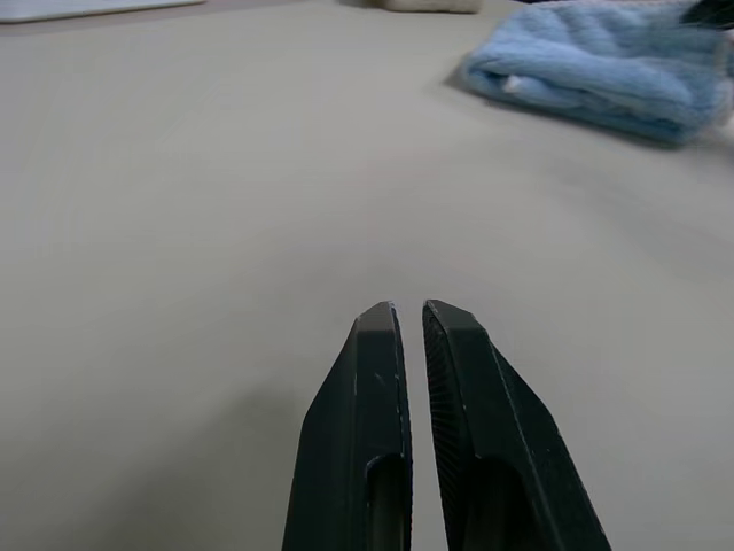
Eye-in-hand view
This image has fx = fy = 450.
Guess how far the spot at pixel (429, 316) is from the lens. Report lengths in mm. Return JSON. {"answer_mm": 90}
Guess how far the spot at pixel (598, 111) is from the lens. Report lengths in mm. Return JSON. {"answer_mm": 307}
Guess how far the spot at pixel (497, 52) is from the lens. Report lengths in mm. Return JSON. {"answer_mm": 316}
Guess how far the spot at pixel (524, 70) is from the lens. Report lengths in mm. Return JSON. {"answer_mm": 309}
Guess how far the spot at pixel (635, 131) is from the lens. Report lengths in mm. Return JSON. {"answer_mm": 305}
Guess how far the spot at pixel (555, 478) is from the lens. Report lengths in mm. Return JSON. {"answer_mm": 58}
